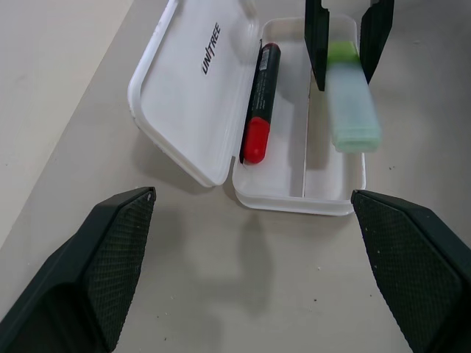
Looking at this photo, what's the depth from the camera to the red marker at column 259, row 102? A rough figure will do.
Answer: roughly 22 centimeters
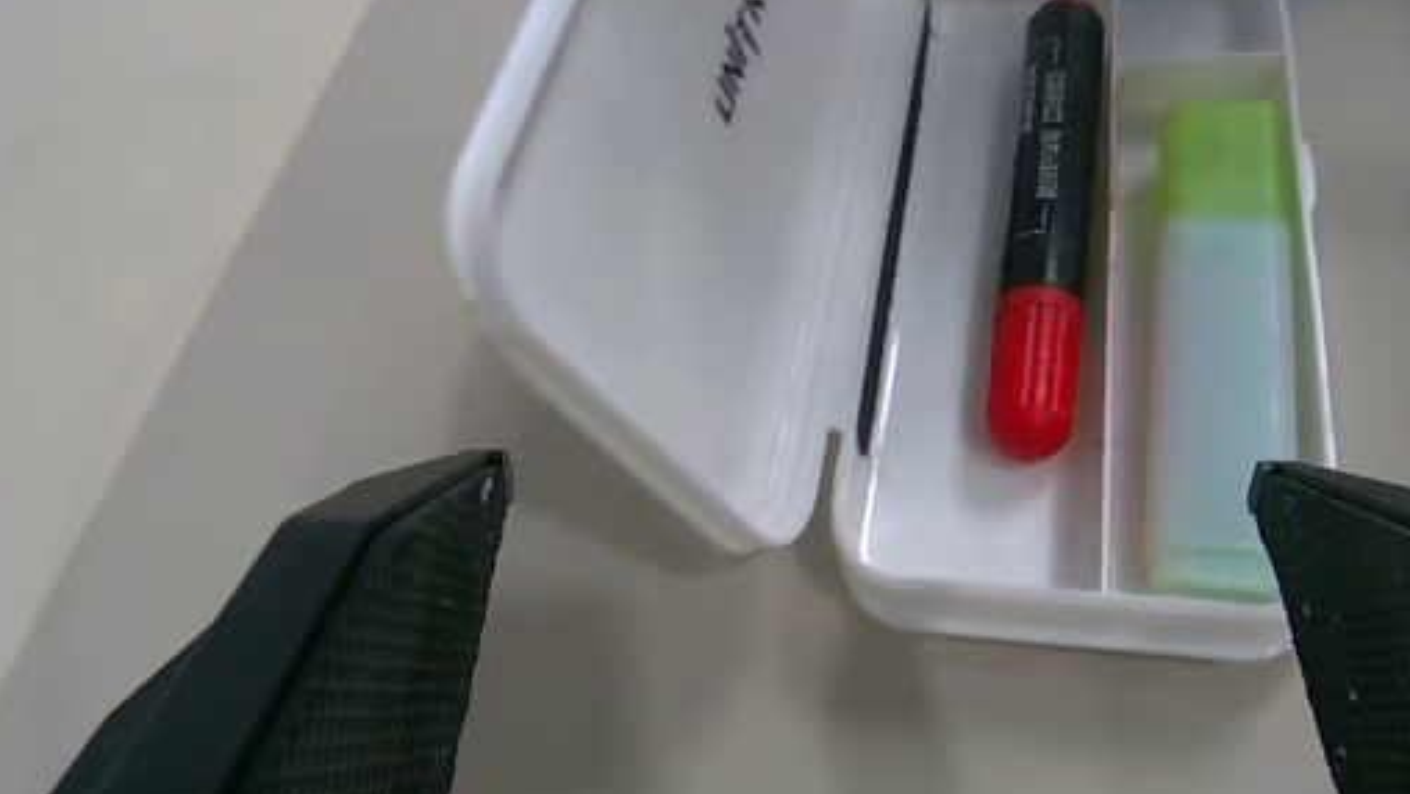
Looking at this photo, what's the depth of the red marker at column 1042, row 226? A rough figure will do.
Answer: roughly 21 centimeters
